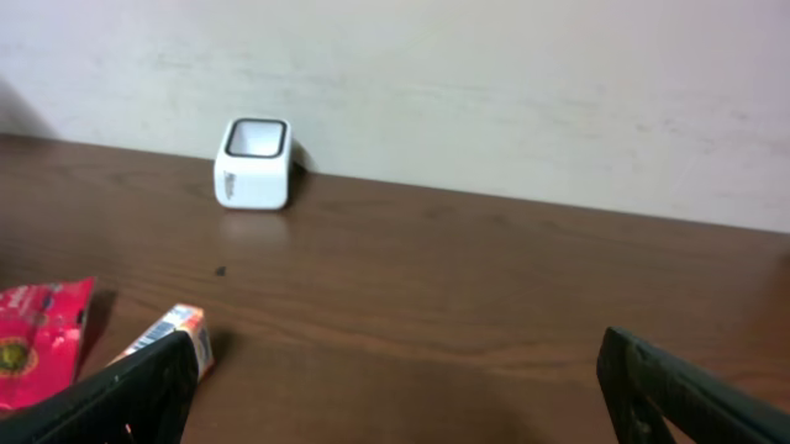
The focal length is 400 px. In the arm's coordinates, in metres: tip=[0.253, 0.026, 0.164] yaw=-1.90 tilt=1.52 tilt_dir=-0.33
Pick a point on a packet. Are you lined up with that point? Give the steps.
Packet: at (42, 308)
Where the gripper would land if it went straight down: below the picture
Offset right in the picture ~ -0.250 m
Offset up in the picture ~ 0.160 m
Picture right, in the arm's axes = (cos(yaw), sin(yaw)) = (cos(-1.90), sin(-1.90)) = (-0.323, -0.946)
Picture up, in the arm's axes = (-sin(yaw), cos(yaw)) = (0.946, -0.323)
Move = offset right * picture right + offset up * picture up = -0.250 * (-0.323, -0.946) + 0.160 * (0.946, -0.323) = (0.232, 0.185) m
Goal = tip + move = (0.253, 0.026) + (0.232, 0.185) = (0.485, 0.211) m
Distance to move = sqrt(0.232**2 + 0.185**2) = 0.297 m
Lined up (within 0.02 m)? 0.297 >= 0.02, so no
